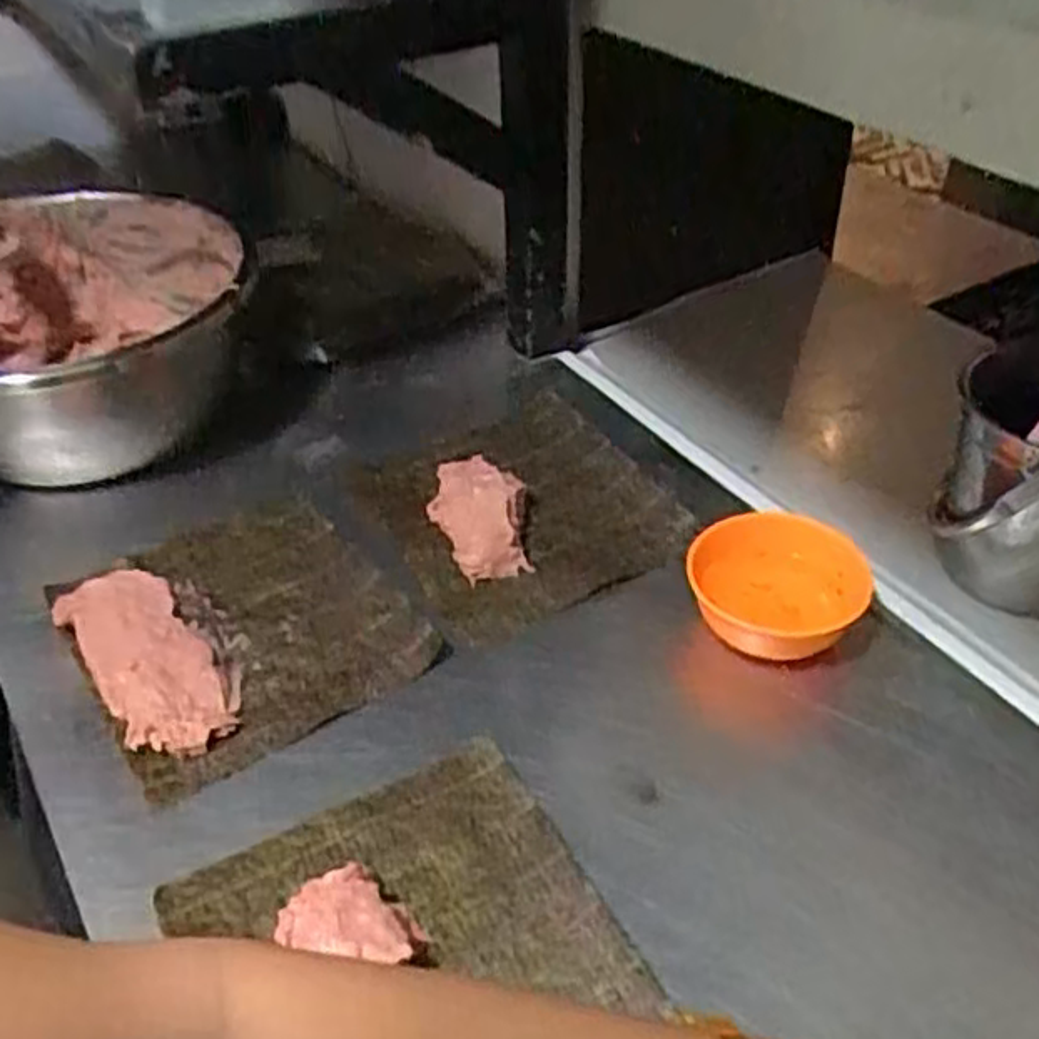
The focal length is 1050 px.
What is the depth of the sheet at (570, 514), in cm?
73.8
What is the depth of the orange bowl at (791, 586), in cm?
63.7
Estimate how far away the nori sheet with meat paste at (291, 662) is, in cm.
66.2
